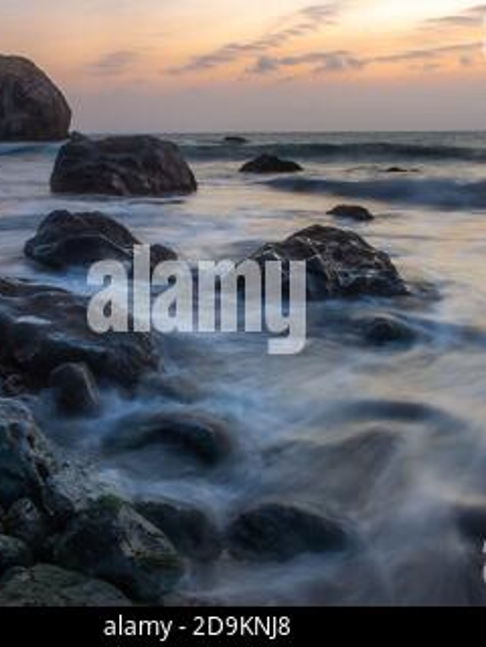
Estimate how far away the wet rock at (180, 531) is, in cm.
321.1
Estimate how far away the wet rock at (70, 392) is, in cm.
434.4
